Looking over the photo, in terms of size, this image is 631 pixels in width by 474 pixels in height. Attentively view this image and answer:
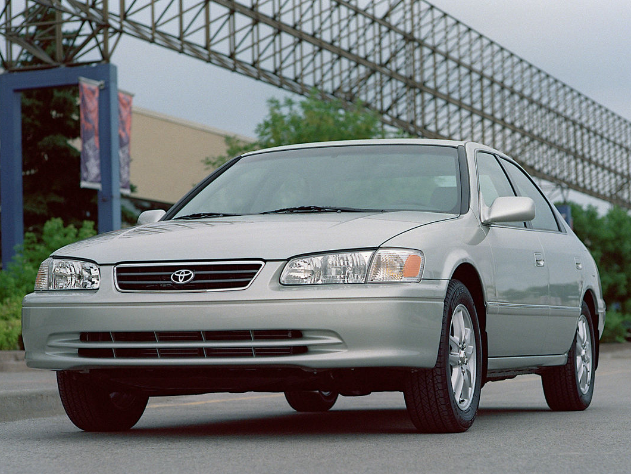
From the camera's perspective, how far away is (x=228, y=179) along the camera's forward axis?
738 cm

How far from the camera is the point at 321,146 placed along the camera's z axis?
7.34 metres

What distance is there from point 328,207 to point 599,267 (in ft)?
158

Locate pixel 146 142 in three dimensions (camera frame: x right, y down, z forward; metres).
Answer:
(-6.86, -3.81, 46.37)

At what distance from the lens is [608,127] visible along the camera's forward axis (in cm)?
6132

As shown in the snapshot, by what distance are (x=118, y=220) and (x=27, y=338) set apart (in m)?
17.8

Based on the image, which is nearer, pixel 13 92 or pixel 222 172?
pixel 222 172

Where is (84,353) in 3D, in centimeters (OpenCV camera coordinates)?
(-118, 59, 584)

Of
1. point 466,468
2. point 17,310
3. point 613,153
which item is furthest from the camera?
point 613,153

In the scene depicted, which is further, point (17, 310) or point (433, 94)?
point (433, 94)

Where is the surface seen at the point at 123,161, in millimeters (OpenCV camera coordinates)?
(-4038, -1578, 24089)

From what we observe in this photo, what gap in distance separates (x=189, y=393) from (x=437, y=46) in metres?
37.9

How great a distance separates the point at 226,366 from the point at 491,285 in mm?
1757

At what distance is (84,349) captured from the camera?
19.2 ft

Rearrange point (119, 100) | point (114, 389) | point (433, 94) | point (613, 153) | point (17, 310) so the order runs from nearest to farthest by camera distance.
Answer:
point (114, 389) < point (17, 310) < point (119, 100) < point (433, 94) < point (613, 153)

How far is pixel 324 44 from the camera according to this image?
34219 mm

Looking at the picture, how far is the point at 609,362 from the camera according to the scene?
27162mm

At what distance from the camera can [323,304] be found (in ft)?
17.9

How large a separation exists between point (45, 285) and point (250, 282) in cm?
124

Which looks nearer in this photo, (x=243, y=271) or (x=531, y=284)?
(x=243, y=271)

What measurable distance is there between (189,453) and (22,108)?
29955 millimetres

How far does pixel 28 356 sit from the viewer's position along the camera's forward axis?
6.01m

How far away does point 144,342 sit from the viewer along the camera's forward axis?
5.67 m
